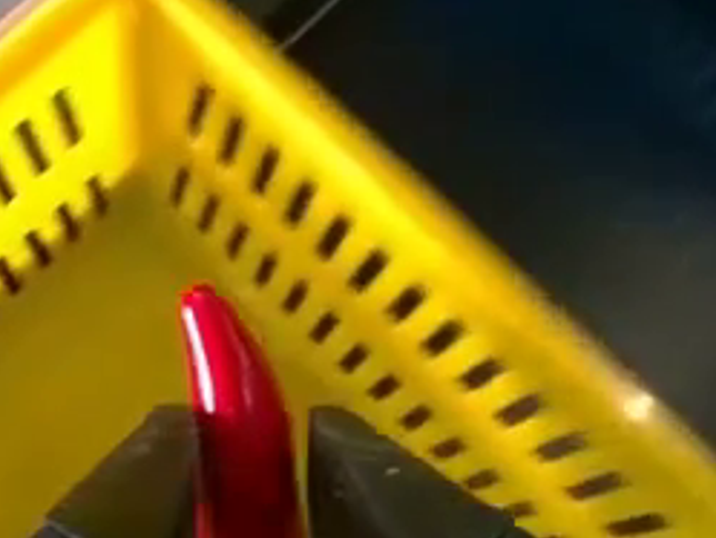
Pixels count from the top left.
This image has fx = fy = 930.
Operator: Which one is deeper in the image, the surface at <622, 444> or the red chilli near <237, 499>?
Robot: The surface at <622, 444>.
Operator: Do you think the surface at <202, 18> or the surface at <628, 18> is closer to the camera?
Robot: The surface at <202, 18>.
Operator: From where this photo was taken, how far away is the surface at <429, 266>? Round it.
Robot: 13 cm.
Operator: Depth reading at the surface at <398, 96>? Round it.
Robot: 19 cm.
